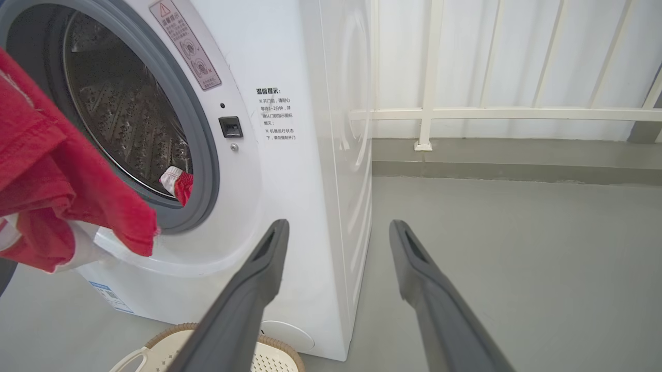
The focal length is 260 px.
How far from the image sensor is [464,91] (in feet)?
3.236

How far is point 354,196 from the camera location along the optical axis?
1.365ft

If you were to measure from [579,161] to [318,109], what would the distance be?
111.1 centimetres

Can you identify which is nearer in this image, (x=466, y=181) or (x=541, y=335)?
(x=541, y=335)

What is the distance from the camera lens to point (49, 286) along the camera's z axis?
70.4 centimetres

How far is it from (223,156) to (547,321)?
2.221 feet

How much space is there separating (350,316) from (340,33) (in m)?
0.445

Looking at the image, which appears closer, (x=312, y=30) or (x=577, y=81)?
(x=312, y=30)

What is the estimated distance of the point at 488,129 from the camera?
107.4cm

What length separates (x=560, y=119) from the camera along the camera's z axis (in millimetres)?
982

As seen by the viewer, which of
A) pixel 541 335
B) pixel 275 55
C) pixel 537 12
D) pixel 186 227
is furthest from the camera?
pixel 537 12

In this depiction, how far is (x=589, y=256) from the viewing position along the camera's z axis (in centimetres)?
60.7

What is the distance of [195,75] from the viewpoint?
0.243 metres

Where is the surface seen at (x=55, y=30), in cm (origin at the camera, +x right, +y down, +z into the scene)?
(-36.1, -20.7, 31.2)

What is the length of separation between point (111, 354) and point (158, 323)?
10.2 cm

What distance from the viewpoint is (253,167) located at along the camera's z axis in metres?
0.283

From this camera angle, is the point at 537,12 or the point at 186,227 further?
the point at 537,12

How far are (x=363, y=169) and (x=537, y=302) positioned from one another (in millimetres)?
478

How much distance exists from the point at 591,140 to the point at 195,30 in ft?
4.656

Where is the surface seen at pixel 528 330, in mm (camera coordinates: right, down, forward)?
(398, 288, 480)

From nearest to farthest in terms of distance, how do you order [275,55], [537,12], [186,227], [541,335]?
[275,55], [186,227], [541,335], [537,12]

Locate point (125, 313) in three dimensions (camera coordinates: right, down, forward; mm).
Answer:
(-503, 319, 611)

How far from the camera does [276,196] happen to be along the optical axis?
27.4 cm
